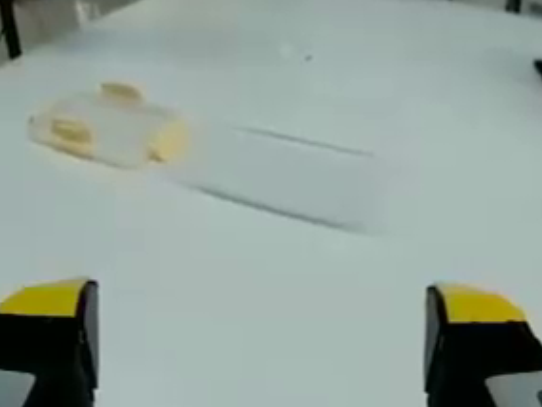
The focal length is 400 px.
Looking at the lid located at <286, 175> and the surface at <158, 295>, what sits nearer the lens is the surface at <158, 295>.
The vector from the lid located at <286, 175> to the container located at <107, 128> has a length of 20.9 cm.
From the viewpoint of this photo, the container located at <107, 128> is 42.0 cm away.
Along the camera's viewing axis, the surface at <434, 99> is 49.0 cm out.
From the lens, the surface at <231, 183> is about 36.4 cm away.
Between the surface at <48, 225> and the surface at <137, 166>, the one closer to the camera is the surface at <48, 225>.
